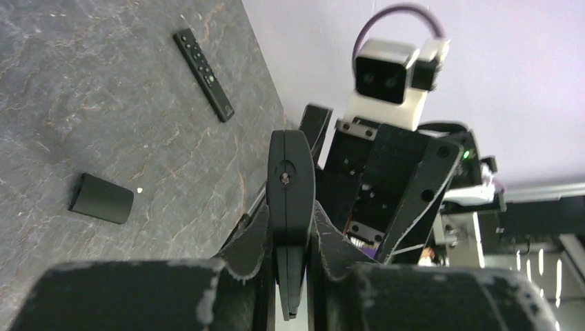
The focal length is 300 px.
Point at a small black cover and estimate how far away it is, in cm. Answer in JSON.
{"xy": [102, 200], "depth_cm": 29.8}
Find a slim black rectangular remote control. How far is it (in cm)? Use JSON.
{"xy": [183, 37], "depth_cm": 43.8}
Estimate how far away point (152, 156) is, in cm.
37.0
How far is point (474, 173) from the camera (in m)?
0.269
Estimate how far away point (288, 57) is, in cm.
74.3
